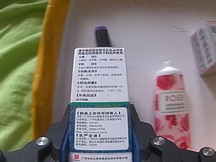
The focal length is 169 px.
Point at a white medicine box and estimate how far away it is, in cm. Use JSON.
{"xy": [99, 83], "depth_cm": 9.8}
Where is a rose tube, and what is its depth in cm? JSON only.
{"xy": [171, 105], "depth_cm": 12.6}
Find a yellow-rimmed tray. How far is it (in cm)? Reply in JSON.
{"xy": [45, 55], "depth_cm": 12.8}
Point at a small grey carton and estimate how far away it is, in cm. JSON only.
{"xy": [215, 47], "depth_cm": 12.8}
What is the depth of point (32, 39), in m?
0.17
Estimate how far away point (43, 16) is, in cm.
19.7
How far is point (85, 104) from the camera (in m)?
0.09
